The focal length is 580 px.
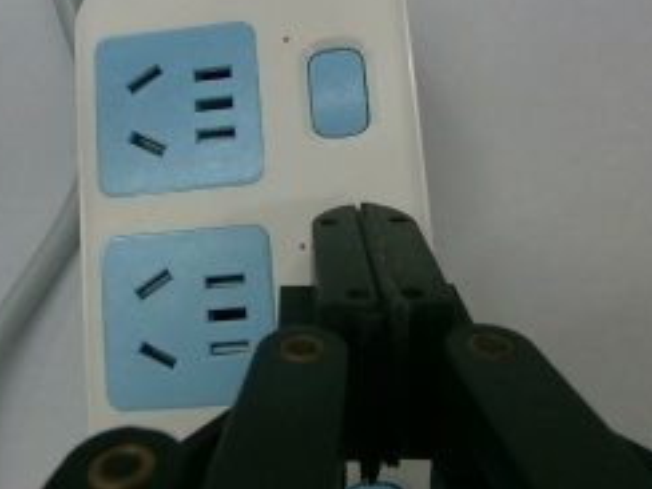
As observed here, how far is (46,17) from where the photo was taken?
152 millimetres

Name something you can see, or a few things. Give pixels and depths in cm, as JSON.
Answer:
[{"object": "white power strip", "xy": [255, 134], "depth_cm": 11.5}]

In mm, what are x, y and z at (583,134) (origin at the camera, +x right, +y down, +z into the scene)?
(62, -27, 140)

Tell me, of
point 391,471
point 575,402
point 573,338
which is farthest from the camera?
point 573,338

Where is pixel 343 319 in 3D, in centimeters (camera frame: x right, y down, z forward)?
(0.2, 1.0, 7.6)

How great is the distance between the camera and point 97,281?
11.5 centimetres

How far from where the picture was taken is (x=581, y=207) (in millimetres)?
139

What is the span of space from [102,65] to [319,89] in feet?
0.151

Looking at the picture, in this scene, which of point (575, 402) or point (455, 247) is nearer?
point (575, 402)

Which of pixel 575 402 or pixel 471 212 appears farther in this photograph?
pixel 471 212

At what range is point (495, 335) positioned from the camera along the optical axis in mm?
74

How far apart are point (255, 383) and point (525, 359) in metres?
0.032

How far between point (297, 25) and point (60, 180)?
76 millimetres

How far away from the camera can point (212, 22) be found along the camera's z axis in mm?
118

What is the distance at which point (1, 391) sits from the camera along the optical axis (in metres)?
0.145

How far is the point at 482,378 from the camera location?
0.066 m

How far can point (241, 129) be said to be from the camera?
115 mm

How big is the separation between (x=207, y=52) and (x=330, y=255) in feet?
0.191
